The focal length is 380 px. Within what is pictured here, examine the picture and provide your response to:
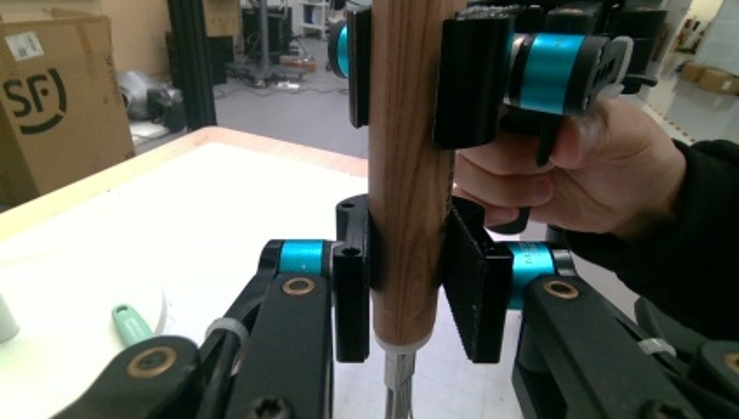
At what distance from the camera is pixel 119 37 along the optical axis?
2.508m

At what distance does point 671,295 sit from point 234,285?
33.5cm

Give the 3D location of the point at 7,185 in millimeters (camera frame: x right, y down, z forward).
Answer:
(-1374, -87, 1427)

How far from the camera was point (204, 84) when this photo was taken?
1321 millimetres

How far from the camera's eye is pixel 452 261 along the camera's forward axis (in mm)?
89

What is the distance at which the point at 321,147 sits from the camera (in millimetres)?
2201

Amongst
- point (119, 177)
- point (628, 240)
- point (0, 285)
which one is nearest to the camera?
point (628, 240)

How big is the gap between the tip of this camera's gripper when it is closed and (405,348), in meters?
0.033

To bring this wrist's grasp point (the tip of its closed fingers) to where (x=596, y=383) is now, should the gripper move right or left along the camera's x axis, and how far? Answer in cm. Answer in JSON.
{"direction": "right", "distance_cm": 2.1}

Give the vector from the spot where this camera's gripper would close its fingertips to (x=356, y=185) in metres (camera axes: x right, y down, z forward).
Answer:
(-0.029, -0.040, 0.433)

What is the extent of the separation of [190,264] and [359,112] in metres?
0.349

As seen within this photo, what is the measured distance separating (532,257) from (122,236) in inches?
17.29

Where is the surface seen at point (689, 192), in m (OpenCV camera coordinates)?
(0.165, -0.008, 0.194)

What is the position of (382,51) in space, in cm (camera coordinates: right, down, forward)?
(0.2, -2.9, 7.0)

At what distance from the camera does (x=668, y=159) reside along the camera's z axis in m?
0.178

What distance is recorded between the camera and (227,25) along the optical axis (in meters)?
2.990

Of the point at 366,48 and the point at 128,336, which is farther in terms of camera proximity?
the point at 128,336

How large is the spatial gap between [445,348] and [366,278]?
26.6cm

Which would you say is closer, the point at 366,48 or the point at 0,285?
the point at 366,48

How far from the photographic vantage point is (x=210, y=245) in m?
0.402

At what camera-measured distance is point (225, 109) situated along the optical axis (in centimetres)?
262.5

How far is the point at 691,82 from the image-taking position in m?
5.224

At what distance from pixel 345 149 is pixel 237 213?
177.8cm

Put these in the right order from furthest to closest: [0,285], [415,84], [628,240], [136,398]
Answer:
[0,285], [628,240], [415,84], [136,398]

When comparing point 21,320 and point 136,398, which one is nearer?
point 136,398

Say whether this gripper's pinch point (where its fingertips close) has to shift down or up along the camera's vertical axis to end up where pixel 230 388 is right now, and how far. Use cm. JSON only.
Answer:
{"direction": "down", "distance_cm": 2.0}

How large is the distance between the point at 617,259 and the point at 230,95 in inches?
120.82
